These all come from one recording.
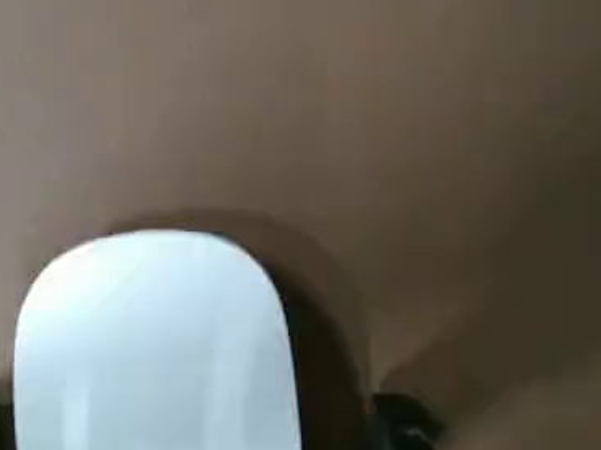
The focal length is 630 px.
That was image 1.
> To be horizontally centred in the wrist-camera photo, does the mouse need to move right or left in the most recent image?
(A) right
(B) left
(A)
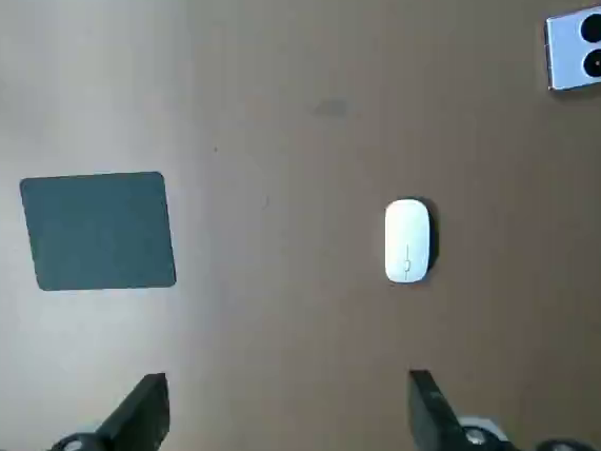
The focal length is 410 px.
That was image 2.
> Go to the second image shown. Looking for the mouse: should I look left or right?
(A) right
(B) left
(A)
